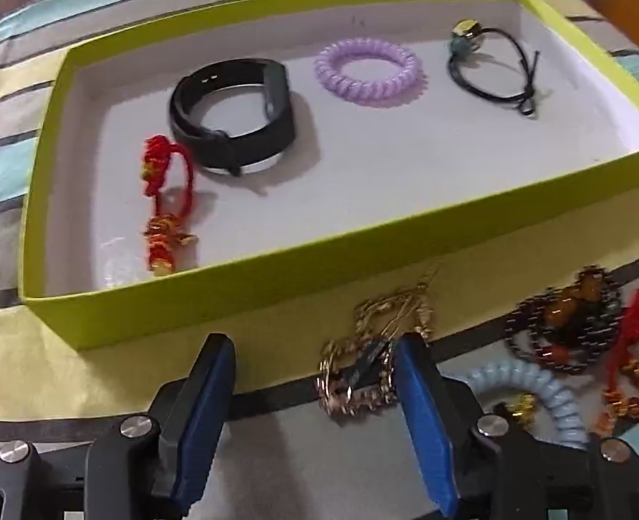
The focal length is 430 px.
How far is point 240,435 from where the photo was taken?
0.381ft

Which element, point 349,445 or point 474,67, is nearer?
point 349,445

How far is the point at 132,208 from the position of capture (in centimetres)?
15.6

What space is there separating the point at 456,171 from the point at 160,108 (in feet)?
0.457

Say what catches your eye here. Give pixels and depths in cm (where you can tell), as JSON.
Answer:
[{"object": "red charm bracelet", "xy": [167, 199]}, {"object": "pale blue coil tie", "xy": [539, 394]}, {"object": "black wristband", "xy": [233, 115], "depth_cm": 18.3}, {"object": "red cord charm", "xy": [633, 373]}, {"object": "lime-green box", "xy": [254, 262], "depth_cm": 10.9}, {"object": "gold chain", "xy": [365, 373]}]

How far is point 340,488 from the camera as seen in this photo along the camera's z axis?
10.9cm

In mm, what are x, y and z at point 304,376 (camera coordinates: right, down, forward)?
(-4, 35, 126)

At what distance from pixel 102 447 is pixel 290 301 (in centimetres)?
7.9

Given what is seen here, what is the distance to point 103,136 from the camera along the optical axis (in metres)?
0.178

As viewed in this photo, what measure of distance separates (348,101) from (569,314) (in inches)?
5.17

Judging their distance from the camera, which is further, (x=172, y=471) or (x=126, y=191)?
(x=126, y=191)

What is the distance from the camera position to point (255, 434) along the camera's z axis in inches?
4.59

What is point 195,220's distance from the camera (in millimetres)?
152

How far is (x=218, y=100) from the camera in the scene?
0.188 m

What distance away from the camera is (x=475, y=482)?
2.67 inches

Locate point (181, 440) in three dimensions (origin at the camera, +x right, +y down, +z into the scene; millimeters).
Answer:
(-27, 36, 75)

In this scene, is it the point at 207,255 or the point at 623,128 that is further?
the point at 623,128

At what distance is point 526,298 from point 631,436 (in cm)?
6.6
